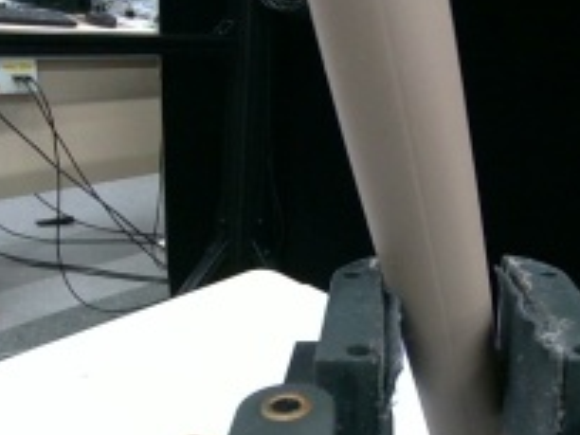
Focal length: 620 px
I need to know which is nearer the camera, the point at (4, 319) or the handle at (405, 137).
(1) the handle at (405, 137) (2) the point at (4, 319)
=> (1)
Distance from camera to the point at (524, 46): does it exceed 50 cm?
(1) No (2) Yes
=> (2)
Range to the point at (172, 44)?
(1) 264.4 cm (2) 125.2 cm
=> (2)
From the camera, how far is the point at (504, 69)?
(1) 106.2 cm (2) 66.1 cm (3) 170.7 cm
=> (1)
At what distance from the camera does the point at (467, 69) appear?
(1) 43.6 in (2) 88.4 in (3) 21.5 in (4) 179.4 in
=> (1)
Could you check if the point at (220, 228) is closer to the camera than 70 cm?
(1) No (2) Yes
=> (1)
